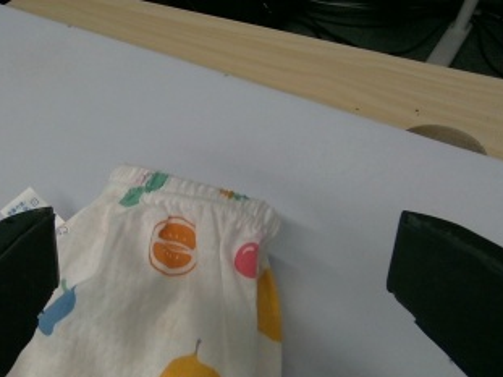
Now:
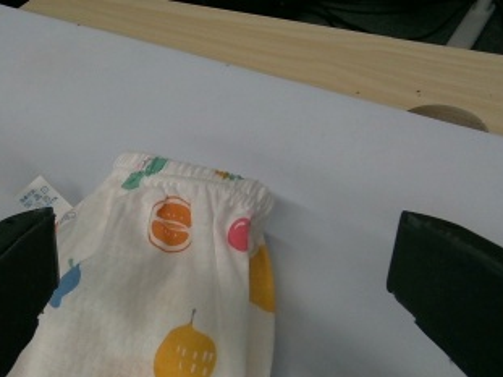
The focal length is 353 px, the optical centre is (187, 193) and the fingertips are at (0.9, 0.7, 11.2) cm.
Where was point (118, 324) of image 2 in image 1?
[116, 353]
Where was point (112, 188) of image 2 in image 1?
[108, 204]
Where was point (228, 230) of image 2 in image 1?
[235, 255]
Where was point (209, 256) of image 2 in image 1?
[215, 282]
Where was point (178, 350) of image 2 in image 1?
out of view
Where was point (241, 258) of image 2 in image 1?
[249, 285]
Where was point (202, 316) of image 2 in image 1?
[208, 347]
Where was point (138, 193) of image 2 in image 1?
[137, 211]
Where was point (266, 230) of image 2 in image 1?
[270, 252]
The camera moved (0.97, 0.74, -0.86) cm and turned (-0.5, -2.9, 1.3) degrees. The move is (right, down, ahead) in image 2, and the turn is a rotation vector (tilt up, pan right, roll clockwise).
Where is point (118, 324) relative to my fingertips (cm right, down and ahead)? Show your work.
Match in image 1: (116, 353)
Lens distortion: small
Without the rotation = (116, 353) rotated by (0.5, 2.9, -1.3) degrees = (138, 349)
Shift in y = 349 - 324 = 25 px
Pixels from centre = 349 - 193 = 156 px
Depth = (focal length * move down - pixels from centre * move ahead) / shift = (353 * 0.74 - 156 * (-0.86)) / 25 = (261.22 - (-134.16)) / 25 = 395.38 / 25 = 15.8 cm
Right of the camera = (x - centre x) * depth / focal length = (118 - 187) * 15.8 / 353 = -3.1 cm
Down from the camera = (y - centre y) * depth / focal length = (324 - 193) * 15.8 / 353 = 5.9 cm
From the fingertips = (right, down, depth) - fingertips = (-3.1, 5.9, 15.8) - (0.9, 0.7, 11.2) = (-4.0, 5.2, 4.6) cm
Between the fingers? no
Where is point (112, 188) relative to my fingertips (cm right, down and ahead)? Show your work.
Match in image 1: (108, 204)
Lens distortion: small
Without the rotation = (108, 204) rotated by (0.5, 2.9, -1.3) degrees = (127, 202)
Shift in x = 127 - 112 = 15 px
Pixels from centre = 127 - 187 = -60 px
Depth = (focal length * move right - pixels from centre * move ahead) / shift = (353 * 0.97 - (-60) * (-0.86)) / 15 = (342.41 - 51.6) / 15 = 290.81 / 15 = 19.4 cm
Right of the camera = (x - centre x) * depth / focal length = (112 - 187) * 19.4 / 353 = -4.1 cm
Down from the camera = (y - centre y) * depth / focal length = (188 - 193) * 19.4 / 353 = -0.3 cm
From the fingertips = (right, down, depth) - fingertips = (-4.1, -0.3, 19.4) - (0.9, 0.7, 11.2) = (-5.0, -1.0, 8.2) cm
Between the fingers? no
